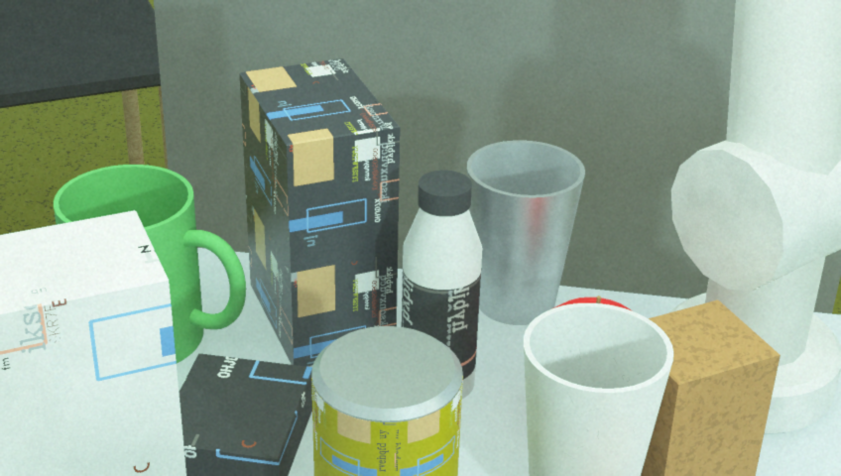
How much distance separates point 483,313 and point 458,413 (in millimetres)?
233

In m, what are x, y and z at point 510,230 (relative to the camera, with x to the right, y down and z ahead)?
(0.055, -0.005, 0.826)

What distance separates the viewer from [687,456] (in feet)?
2.329

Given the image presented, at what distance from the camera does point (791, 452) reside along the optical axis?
77.2 cm

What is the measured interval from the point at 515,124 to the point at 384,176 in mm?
316

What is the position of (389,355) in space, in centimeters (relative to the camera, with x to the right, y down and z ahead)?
(-1.5, 5.8, 66.0)

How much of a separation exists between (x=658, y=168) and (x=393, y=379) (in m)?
0.493

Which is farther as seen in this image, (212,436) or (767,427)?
(767,427)

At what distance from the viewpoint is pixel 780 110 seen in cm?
70.3

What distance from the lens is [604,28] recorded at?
1.020 m

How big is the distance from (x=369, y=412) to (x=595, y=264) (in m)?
0.538

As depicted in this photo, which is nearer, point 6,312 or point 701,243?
point 6,312

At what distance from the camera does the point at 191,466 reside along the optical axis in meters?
0.729

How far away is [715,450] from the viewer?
0.718m

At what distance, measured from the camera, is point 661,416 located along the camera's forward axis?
0.699 metres

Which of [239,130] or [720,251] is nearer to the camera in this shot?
[720,251]

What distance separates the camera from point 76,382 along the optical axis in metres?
0.560
